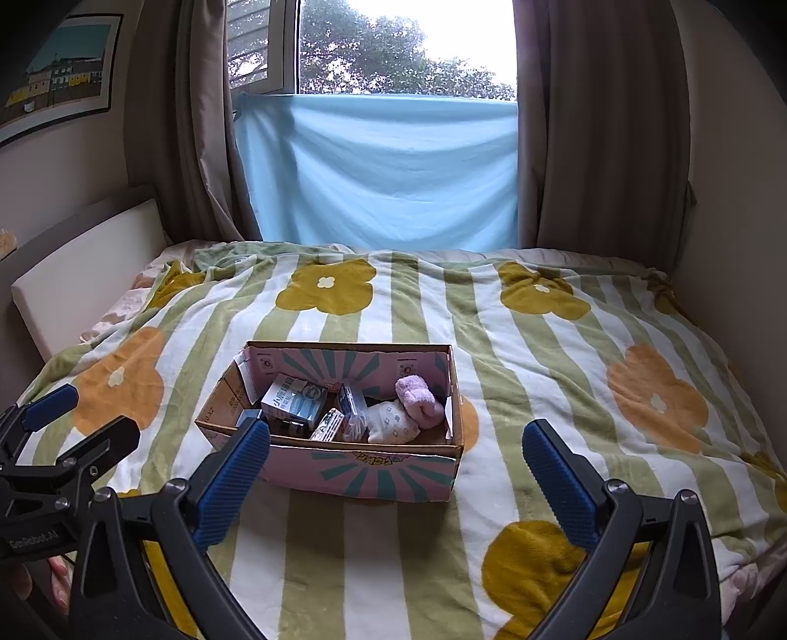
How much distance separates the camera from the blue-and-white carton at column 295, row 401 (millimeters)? Looks like 420 mm.
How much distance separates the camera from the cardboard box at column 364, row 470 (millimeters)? Looks like 299 mm.
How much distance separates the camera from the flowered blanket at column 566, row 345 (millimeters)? Looks like 540 mm.
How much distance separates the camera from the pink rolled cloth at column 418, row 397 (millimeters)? Looks like 372 mm.
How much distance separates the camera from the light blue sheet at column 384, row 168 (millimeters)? Looks like 995 mm.
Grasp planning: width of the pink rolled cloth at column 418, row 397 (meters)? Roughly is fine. It's about 0.04 m across.
